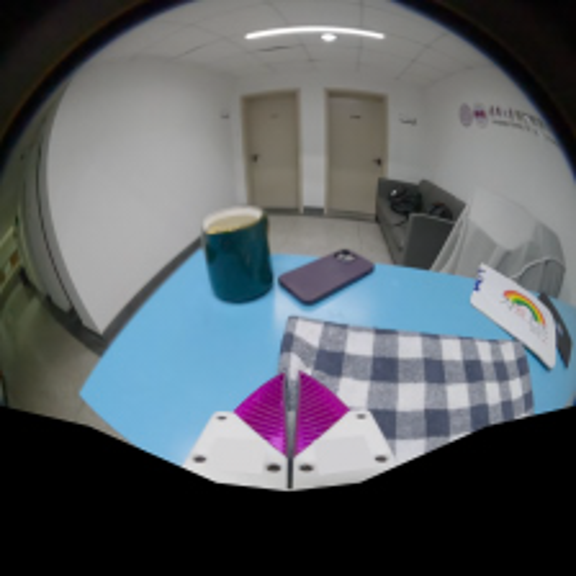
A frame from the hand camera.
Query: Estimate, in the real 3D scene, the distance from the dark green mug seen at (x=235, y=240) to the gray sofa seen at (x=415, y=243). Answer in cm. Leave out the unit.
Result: 162.1
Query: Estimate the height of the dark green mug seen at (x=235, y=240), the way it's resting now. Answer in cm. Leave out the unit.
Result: 11.8
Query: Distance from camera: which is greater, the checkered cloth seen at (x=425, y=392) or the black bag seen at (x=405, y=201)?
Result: black bag
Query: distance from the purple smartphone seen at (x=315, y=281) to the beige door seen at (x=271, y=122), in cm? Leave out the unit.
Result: 373.1
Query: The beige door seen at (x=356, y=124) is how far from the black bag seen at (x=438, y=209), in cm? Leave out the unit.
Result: 202.3
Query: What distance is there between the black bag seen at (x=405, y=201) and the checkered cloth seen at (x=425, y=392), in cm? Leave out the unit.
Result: 263.7
